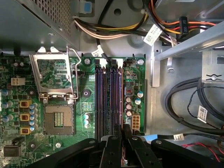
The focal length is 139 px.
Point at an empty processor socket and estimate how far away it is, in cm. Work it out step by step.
Pixel: (59, 119)
Endpoints: (44, 119), (73, 119)
Apparent span = 73 − 44 = 29 px
True span ≈ 4.0 cm
Depth = focal length × true span ÷ apparent span = 139 × 4.0 ÷ 29 = 19.2 cm
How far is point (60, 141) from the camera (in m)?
0.193
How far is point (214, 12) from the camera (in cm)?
15.6
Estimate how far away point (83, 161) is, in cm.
9.6
